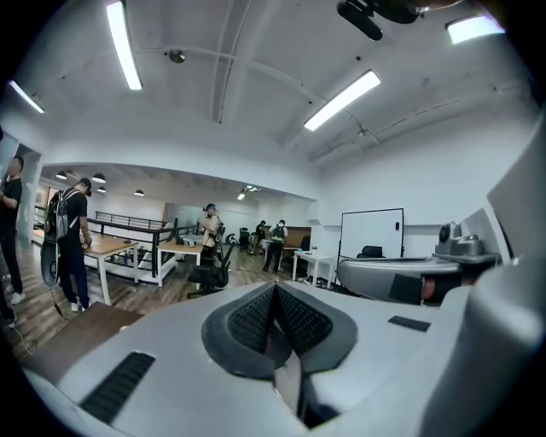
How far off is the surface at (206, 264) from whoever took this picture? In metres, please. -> 2.10
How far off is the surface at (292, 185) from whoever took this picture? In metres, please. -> 2.97
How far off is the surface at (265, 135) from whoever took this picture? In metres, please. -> 2.74
